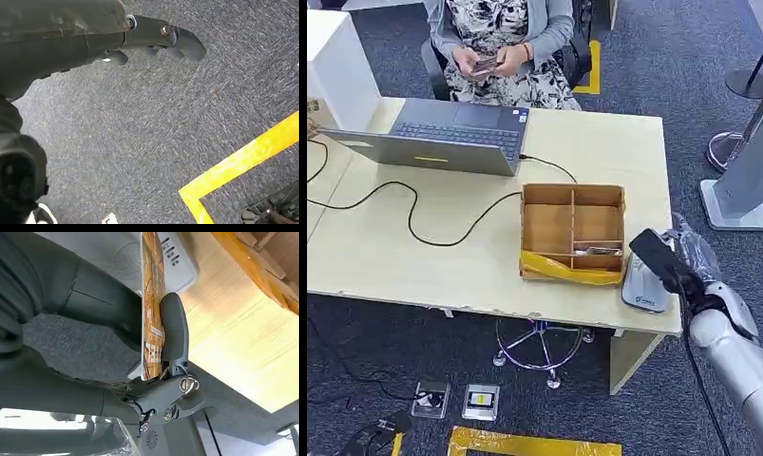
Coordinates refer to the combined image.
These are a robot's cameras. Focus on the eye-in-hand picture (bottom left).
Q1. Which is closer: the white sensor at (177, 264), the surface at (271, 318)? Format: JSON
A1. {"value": "white sensor at (177, 264)"}

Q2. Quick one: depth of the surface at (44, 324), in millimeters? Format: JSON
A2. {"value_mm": 1091}

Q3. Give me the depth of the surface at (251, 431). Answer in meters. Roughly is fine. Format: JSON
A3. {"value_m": 2.81}

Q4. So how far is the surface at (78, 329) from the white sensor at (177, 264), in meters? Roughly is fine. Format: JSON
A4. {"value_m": 1.06}

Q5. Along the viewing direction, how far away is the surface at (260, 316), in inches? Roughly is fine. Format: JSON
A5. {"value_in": 10}

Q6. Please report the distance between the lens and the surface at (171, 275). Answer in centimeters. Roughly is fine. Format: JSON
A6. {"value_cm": 18}

